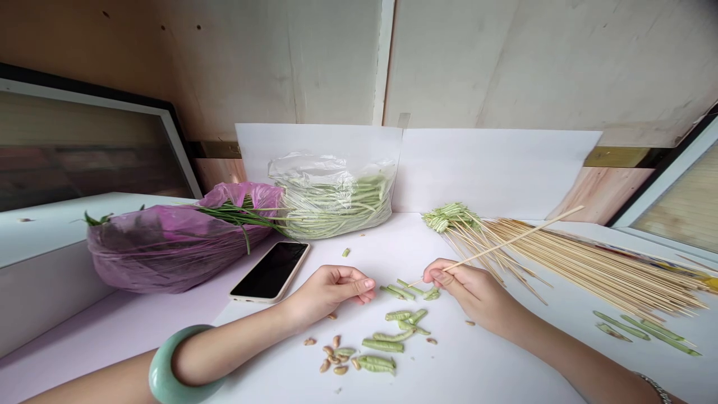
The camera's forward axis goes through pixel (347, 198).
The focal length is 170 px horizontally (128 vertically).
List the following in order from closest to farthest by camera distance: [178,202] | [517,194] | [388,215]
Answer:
[178,202] → [388,215] → [517,194]

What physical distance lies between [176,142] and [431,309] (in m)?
0.834

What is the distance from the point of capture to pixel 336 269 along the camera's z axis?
9.50 inches

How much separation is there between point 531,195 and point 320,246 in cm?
70.9

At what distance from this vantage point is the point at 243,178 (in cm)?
63.2

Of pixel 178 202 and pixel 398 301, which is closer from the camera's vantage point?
pixel 398 301

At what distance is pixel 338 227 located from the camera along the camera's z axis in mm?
417

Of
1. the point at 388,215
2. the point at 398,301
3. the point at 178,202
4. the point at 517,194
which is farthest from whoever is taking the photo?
the point at 517,194

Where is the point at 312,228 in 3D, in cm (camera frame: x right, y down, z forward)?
(-8.2, 9.1, 40.5)

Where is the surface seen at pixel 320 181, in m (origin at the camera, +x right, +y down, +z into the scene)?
(-0.068, -0.060, 0.430)

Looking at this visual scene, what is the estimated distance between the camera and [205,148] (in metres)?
0.628

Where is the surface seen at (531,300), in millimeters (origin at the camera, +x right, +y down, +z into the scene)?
(288, 211, 274)

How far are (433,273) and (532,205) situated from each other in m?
0.646

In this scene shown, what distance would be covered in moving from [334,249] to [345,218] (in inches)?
3.78

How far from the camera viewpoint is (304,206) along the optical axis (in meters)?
0.400

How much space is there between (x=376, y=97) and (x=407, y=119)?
119 millimetres

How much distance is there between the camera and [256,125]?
0.533 m

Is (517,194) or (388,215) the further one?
(517,194)

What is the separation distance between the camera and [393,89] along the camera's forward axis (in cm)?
48.2

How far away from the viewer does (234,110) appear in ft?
1.760

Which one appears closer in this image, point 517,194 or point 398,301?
point 398,301

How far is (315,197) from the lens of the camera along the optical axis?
0.409 metres

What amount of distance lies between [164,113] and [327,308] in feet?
2.450
